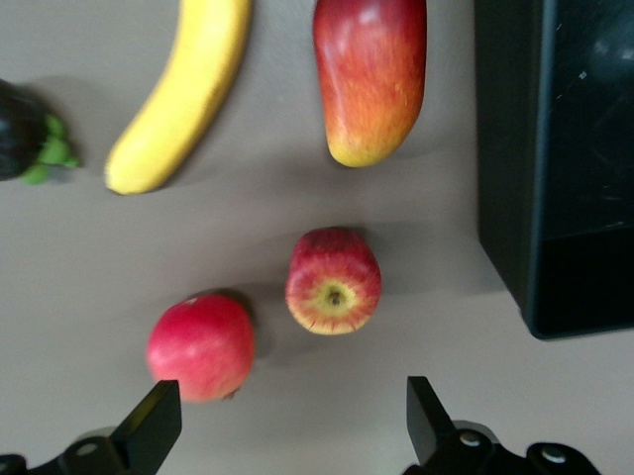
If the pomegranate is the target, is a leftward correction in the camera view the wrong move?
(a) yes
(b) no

(b)

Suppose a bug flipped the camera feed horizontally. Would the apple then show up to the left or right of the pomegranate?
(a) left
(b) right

(a)

